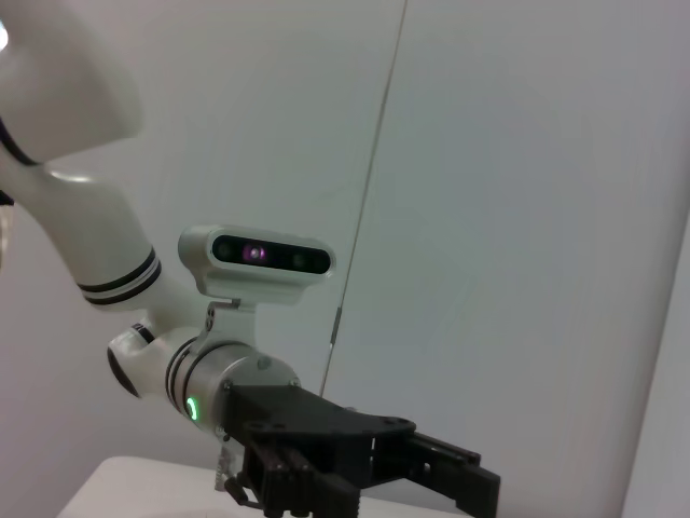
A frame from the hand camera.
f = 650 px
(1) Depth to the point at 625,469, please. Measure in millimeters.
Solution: about 759 mm
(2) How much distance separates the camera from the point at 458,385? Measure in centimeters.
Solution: about 73.6 cm
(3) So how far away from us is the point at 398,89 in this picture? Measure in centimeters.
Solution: about 70.0 cm
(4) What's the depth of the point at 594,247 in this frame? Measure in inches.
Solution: about 28.9 in
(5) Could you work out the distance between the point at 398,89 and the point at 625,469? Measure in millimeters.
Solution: about 504 mm
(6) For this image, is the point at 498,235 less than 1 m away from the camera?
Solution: yes
